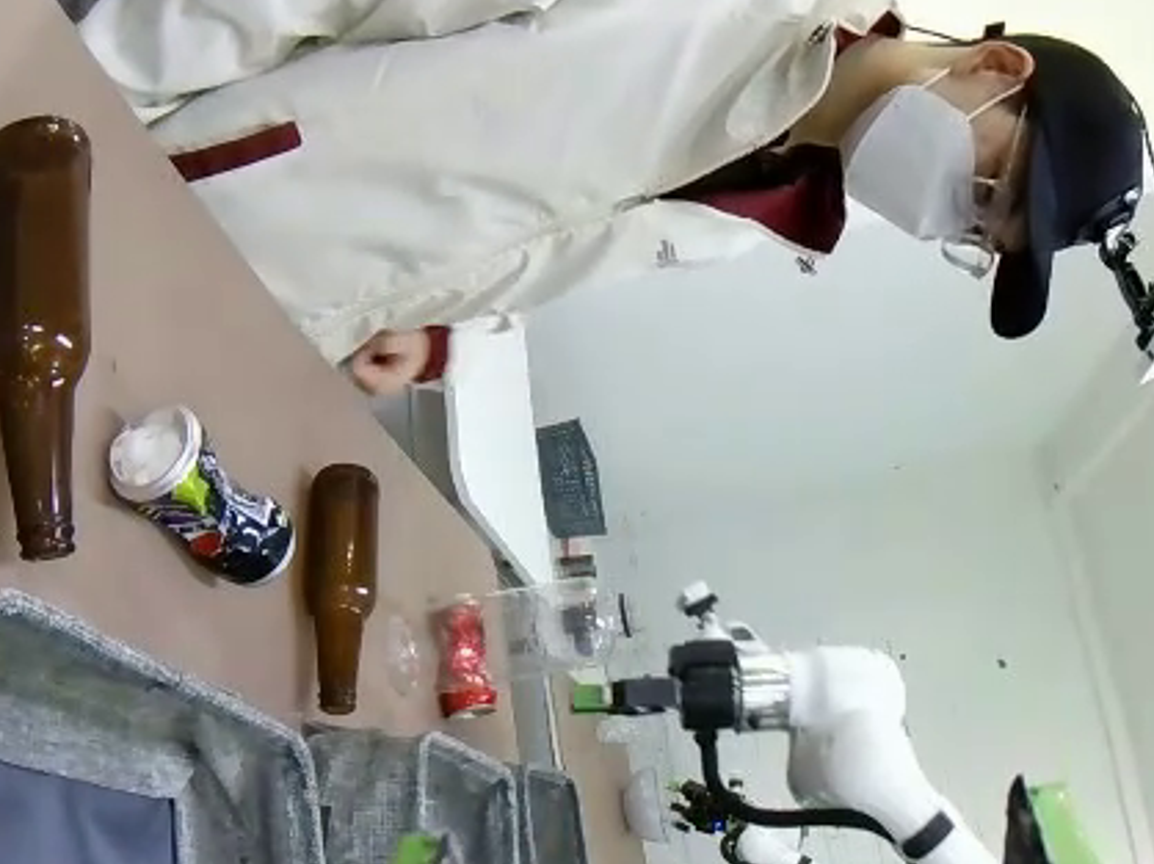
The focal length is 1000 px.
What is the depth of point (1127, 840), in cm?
336.0
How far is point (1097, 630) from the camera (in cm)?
362.8
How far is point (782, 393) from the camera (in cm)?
339.7
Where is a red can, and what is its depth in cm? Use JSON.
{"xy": [465, 661], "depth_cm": 99.7}
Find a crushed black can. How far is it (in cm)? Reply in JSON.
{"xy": [200, 501], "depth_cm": 47.1}
